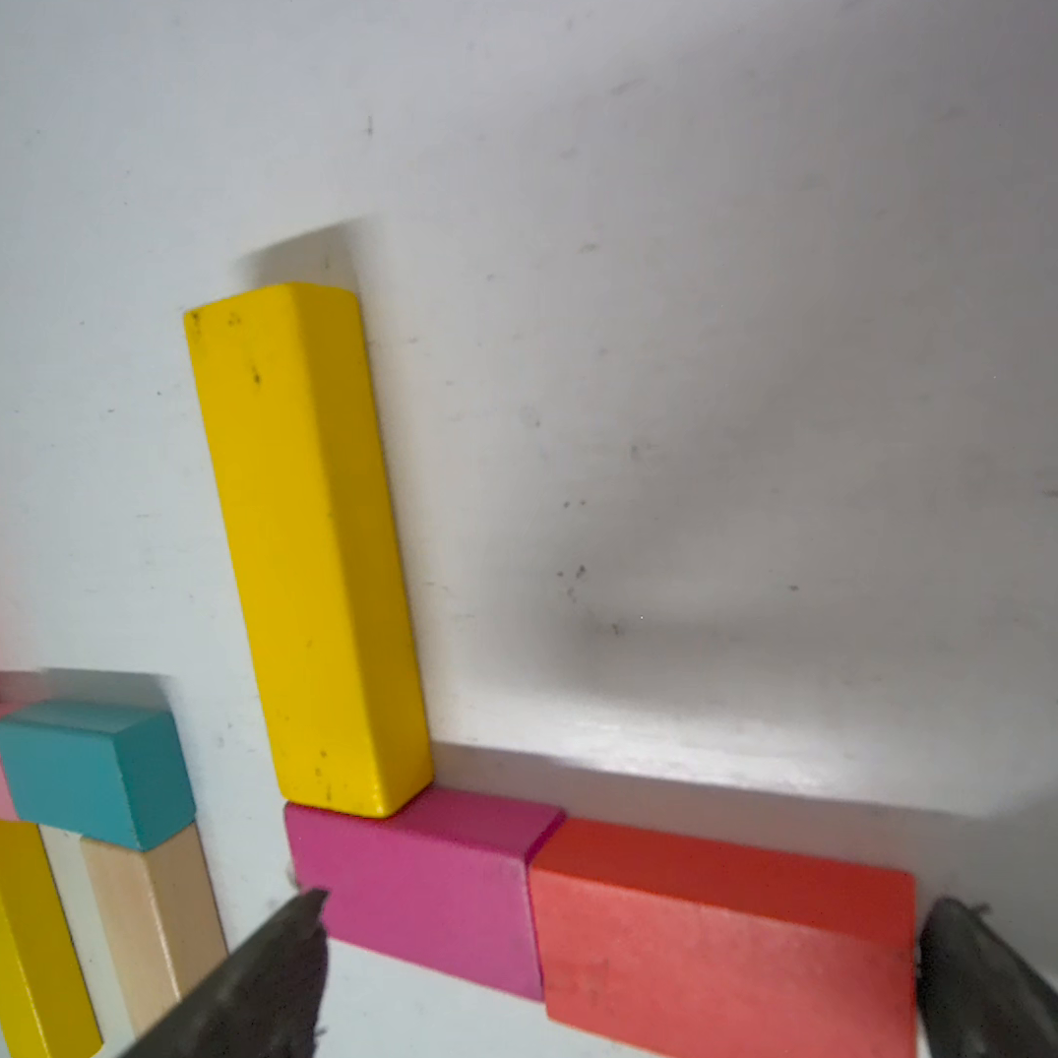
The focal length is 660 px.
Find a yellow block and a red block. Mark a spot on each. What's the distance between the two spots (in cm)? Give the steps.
Yellow block: pixel (279, 349), depth: about 10.9 cm
Red block: pixel (731, 957), depth: about 10.2 cm
Difference in the image plane: about 11.5 cm
Depth difference = 10.9 - 10.2 = 0.7 cm
Distance = sqrt(difference in the image plane^2 + depth difference^2) = sqrt(11.5^2 + 0.7^2) = 11.5 cm
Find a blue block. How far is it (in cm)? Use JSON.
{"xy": [94, 760], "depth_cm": 16.2}
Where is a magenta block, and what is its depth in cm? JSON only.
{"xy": [422, 874], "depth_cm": 12.4}
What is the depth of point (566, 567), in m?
0.112
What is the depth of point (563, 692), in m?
0.119
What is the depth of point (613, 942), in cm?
11.0
